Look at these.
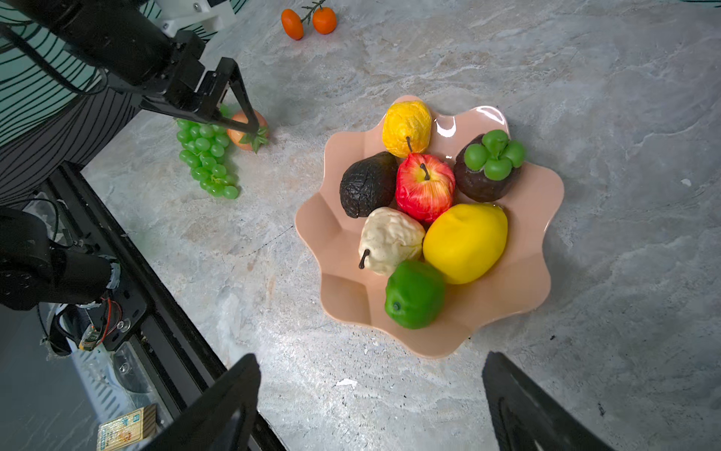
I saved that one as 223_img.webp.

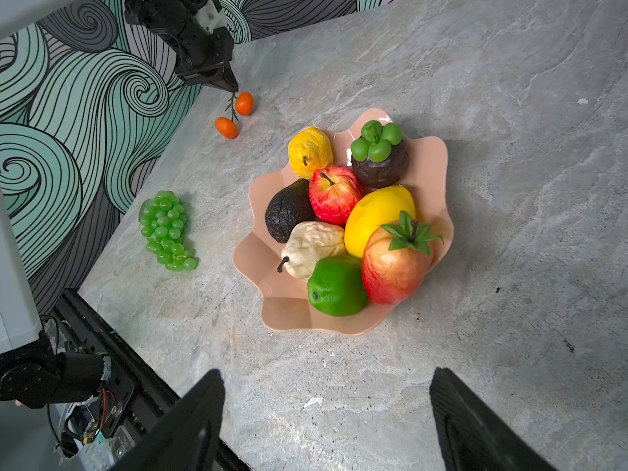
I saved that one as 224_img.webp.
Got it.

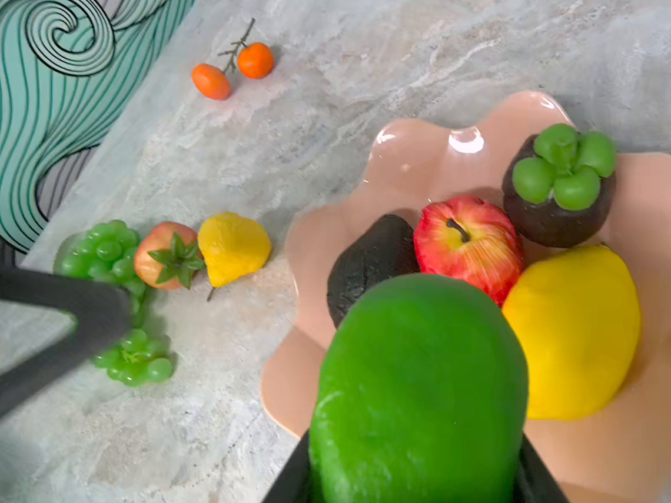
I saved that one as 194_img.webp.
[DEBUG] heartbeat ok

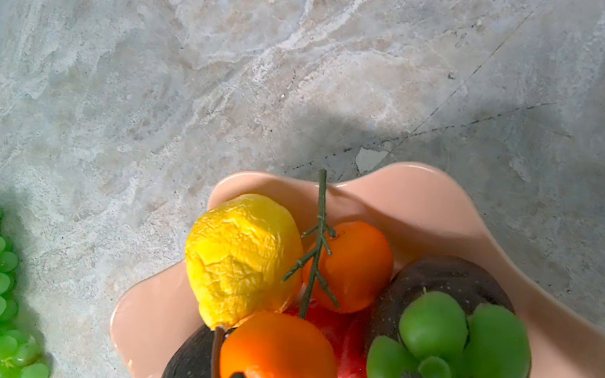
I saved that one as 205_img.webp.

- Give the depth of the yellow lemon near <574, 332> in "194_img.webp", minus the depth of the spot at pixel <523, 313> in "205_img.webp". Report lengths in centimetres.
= 2.8
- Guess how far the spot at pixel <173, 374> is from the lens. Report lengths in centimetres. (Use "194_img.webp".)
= 38.4
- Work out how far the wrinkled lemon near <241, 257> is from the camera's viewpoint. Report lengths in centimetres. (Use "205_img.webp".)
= 14.8
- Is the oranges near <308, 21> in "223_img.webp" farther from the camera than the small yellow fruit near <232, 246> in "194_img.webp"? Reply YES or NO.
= YES.
